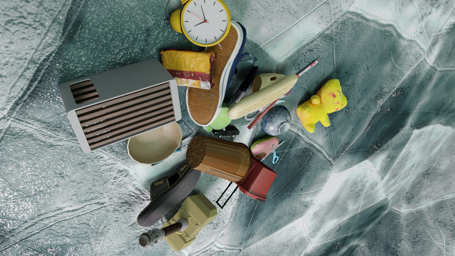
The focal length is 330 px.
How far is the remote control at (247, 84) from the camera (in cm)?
90.2
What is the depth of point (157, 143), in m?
0.856
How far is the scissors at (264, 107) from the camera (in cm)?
108.0
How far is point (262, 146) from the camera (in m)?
1.140
